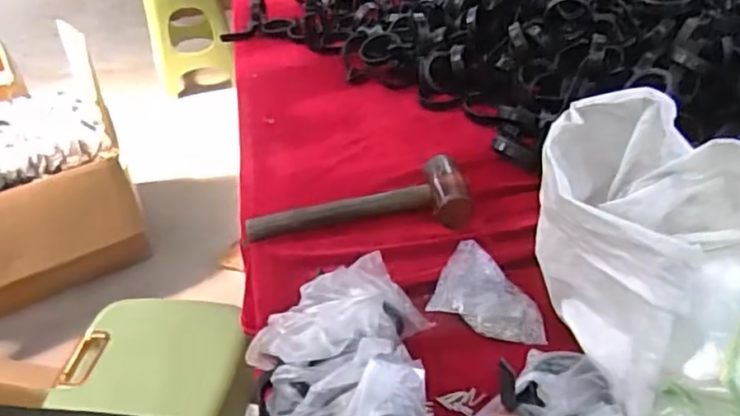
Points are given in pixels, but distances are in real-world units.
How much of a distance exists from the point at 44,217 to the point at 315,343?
4.707 feet

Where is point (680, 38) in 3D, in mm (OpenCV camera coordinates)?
(452, -248, 947)

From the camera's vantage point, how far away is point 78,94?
6.425 feet

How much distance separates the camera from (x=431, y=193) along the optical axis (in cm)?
83.9

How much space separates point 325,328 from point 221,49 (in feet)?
8.118

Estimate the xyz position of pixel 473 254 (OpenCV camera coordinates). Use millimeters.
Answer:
(122, 55, 762)

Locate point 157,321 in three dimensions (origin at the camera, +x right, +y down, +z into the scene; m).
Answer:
(-0.375, 0.201, 1.148)

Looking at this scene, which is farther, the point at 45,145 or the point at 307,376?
the point at 45,145

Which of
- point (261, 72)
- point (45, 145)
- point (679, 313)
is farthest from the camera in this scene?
point (45, 145)

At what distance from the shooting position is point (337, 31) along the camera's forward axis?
1.358 meters

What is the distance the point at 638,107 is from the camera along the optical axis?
69.7 centimetres

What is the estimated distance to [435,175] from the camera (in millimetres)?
851

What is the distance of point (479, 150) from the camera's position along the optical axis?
965mm

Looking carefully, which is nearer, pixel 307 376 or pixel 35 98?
pixel 307 376

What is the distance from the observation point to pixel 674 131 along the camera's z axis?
72.2 cm

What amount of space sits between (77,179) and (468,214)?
1237 mm

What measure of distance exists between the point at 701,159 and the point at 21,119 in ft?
6.156

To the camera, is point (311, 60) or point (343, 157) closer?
point (343, 157)

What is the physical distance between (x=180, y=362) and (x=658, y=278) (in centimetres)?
83.1

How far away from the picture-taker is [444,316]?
2.319 feet

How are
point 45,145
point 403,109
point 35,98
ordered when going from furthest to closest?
point 35,98
point 45,145
point 403,109

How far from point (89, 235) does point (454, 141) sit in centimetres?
118.2

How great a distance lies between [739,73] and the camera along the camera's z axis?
0.896 m
